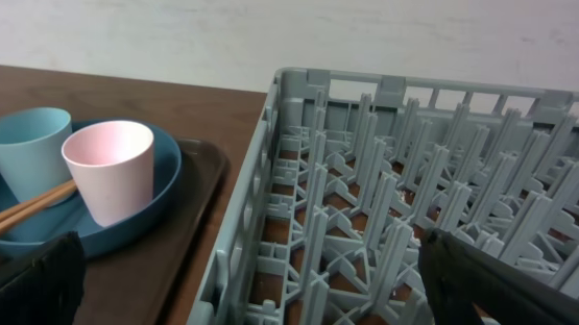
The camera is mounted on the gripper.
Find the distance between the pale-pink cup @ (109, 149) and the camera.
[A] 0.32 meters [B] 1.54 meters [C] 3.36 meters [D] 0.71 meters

[A] 0.32 meters

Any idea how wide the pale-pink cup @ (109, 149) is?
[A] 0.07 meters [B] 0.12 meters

[A] 0.07 meters

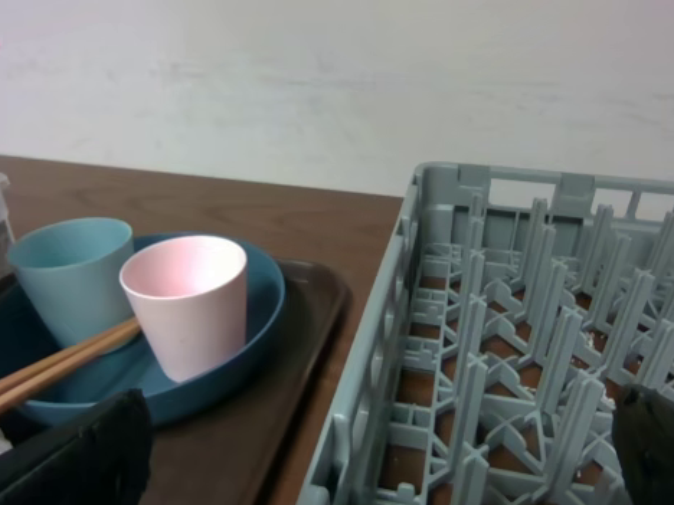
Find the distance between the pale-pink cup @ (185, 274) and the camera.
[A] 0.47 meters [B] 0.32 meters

[B] 0.32 meters

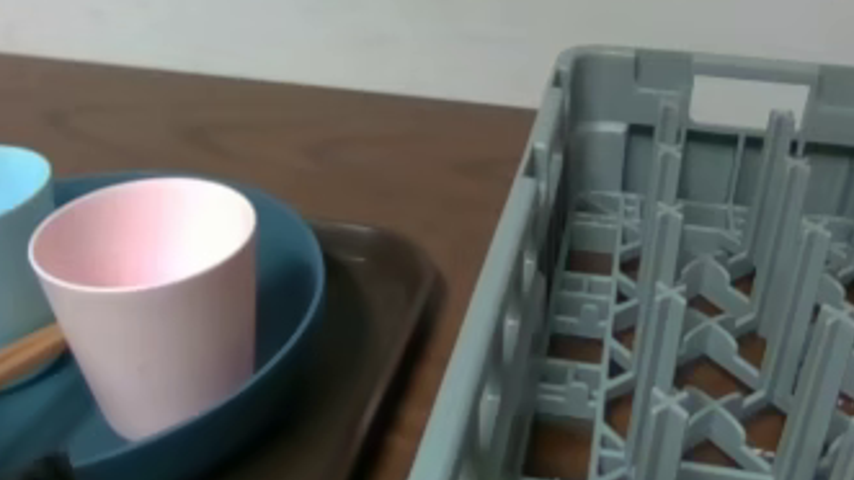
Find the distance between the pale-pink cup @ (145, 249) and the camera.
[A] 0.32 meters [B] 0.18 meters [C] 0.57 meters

[A] 0.32 meters

